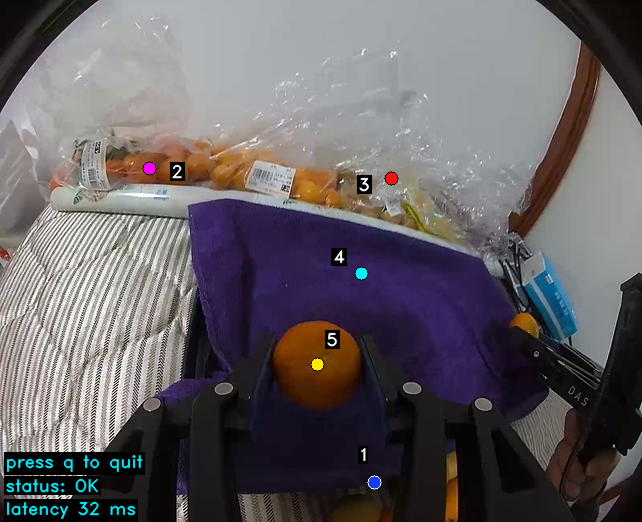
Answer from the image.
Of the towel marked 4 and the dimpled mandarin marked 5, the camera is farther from the towel.
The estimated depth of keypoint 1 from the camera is eleven centimetres.
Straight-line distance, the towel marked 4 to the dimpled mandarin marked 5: fifteen centimetres.
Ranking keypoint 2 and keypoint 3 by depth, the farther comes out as keypoint 3.
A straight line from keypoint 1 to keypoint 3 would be thirty-two centimetres long.
